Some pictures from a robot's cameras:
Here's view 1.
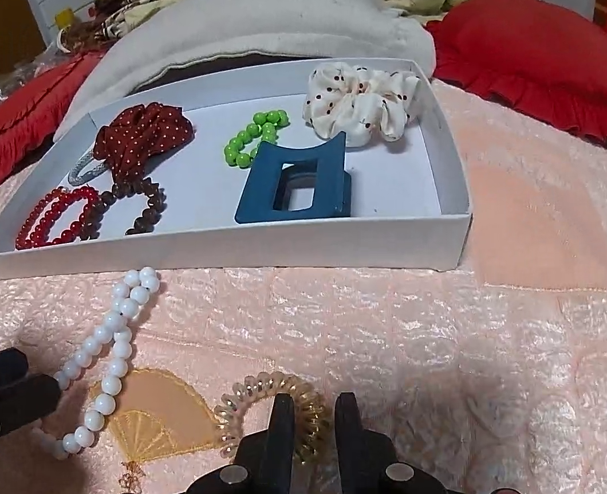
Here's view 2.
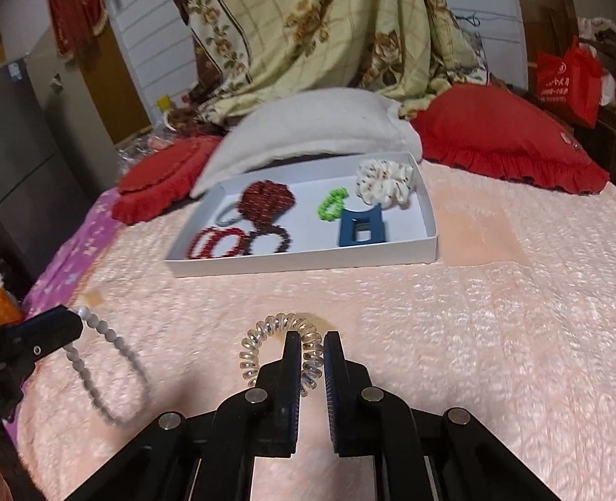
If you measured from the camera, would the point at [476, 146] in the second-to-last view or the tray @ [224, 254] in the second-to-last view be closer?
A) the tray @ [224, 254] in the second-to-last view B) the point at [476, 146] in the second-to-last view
A) the tray @ [224, 254] in the second-to-last view
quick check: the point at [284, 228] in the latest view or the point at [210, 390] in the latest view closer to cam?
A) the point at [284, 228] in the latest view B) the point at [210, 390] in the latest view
B) the point at [210, 390] in the latest view
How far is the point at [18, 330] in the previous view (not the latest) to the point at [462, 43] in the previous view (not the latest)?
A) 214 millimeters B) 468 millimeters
B) 468 millimeters
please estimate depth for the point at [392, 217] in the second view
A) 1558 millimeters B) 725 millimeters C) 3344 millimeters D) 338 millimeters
D) 338 millimeters
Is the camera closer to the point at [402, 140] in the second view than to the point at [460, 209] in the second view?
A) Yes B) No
B) No
